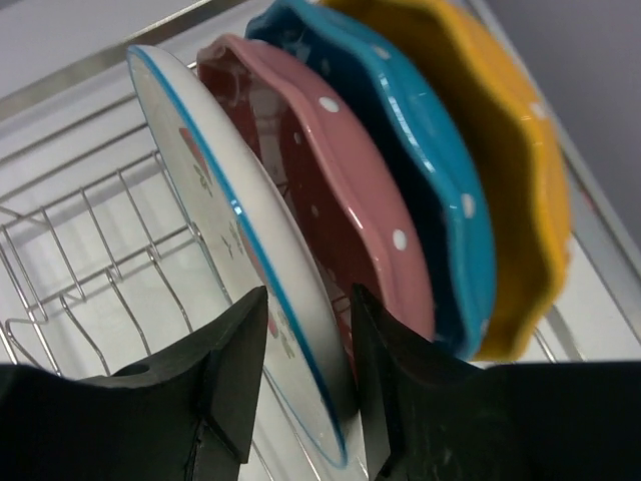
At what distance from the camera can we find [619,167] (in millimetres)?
317

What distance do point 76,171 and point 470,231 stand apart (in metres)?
0.318

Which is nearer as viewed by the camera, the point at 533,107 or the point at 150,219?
the point at 533,107

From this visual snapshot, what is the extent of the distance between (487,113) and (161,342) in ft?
0.906

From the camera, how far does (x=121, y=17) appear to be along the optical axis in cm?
33.3

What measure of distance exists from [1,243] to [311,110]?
0.318m

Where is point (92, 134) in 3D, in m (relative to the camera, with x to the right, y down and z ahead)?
(-0.188, -0.089, 0.320)

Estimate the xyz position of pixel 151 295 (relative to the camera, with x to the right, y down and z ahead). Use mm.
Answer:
(-133, 40, 306)

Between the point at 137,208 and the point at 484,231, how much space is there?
27.5 centimetres

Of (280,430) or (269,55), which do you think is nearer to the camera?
(269,55)

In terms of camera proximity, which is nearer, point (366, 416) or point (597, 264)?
point (366, 416)

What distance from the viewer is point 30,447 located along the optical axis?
0.035 metres

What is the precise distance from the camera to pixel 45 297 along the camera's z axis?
1.000 feet

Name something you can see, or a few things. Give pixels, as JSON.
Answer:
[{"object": "pink dotted scalloped plate", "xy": [331, 190]}]

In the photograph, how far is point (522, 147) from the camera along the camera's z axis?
0.384ft

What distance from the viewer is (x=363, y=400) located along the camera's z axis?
0.356 feet

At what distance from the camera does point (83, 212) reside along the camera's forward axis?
12.31 inches

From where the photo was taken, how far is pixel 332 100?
0.122 meters
